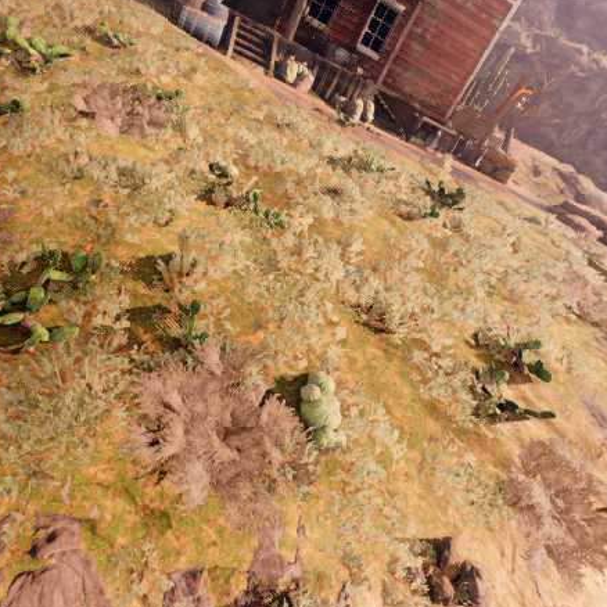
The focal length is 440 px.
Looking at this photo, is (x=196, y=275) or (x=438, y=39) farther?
(x=438, y=39)

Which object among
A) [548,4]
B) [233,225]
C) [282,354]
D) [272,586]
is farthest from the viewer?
[548,4]

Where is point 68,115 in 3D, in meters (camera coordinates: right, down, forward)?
(-3.41, -2.72, 6.07)

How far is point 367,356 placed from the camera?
205 inches

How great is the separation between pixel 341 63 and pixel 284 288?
11.3m

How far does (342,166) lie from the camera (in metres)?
8.17

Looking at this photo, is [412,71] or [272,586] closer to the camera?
[272,586]

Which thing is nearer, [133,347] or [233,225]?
[133,347]

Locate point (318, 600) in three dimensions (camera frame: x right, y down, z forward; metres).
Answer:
(0.09, 2.14, 3.32)

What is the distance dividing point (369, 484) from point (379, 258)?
11.7 ft

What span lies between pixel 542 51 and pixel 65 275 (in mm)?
35307

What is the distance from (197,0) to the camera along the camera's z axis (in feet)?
34.5

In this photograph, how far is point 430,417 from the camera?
497cm

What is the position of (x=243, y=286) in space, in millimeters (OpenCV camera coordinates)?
(-708, -210, 5061)

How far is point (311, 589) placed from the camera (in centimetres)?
336

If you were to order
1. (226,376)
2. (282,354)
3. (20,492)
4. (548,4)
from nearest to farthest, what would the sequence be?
(20,492), (226,376), (282,354), (548,4)

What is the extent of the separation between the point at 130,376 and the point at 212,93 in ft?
20.9

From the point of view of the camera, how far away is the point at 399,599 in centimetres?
361

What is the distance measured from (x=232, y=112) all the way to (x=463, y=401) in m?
6.24

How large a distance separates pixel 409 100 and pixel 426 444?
47.3 feet

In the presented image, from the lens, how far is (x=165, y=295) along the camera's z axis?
451cm

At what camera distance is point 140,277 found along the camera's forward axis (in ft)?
14.9

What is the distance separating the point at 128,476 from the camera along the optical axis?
3232 millimetres
